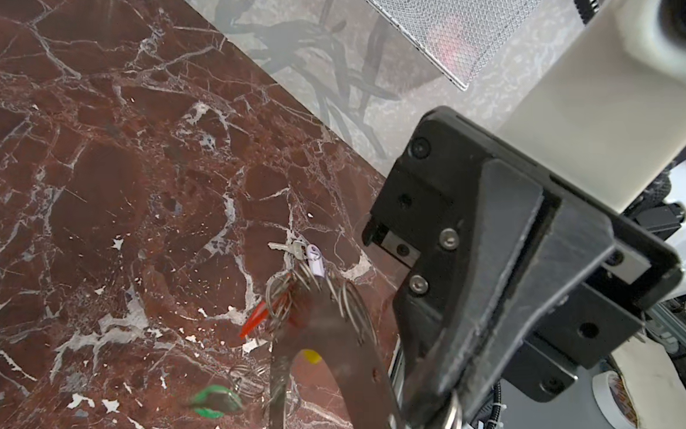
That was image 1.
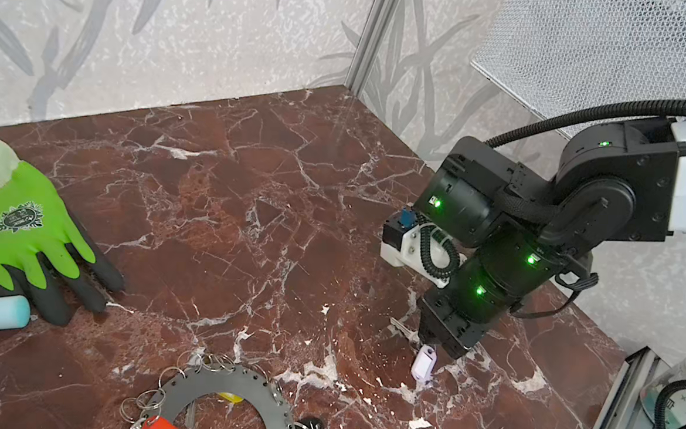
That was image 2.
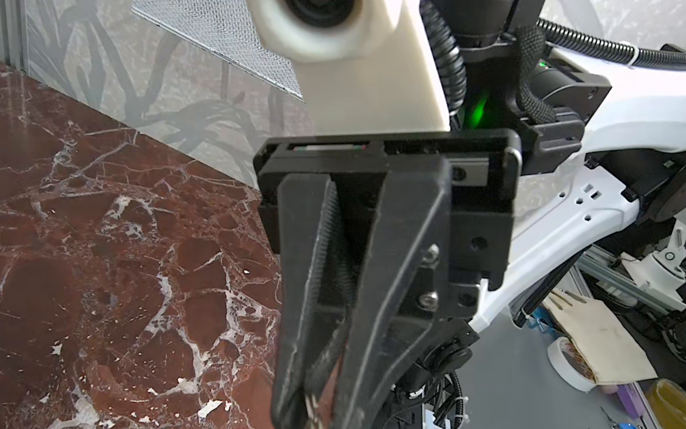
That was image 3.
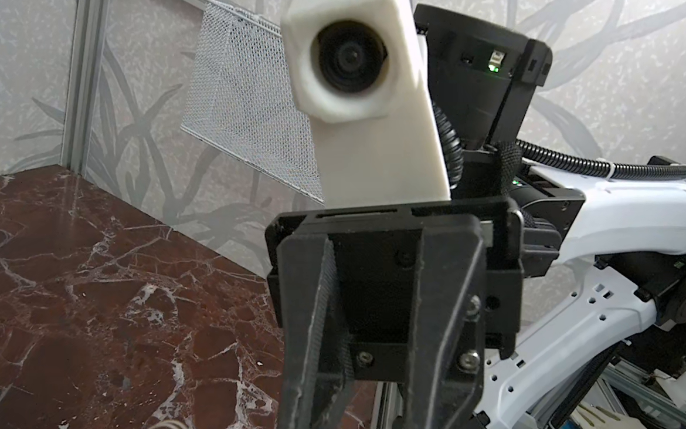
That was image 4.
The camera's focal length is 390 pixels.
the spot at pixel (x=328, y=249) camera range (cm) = 14.6
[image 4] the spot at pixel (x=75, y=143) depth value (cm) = 77.1
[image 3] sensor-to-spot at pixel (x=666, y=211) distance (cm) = 38.8
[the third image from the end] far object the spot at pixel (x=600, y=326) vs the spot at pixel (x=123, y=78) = spot at pixel (x=600, y=326)
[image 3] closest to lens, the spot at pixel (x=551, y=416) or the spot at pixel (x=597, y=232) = spot at pixel (x=597, y=232)
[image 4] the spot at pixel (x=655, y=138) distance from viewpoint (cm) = 61.9
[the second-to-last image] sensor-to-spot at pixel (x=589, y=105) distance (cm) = 25.6
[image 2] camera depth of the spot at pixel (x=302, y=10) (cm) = 73.1
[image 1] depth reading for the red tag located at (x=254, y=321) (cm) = 39.2
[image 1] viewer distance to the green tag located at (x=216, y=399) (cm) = 33.0
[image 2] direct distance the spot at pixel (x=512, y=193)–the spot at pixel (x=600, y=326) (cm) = 54.7
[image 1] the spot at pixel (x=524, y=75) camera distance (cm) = 62.4
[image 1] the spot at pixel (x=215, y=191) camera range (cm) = 47.0
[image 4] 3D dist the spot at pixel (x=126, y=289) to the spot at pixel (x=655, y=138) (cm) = 80.1
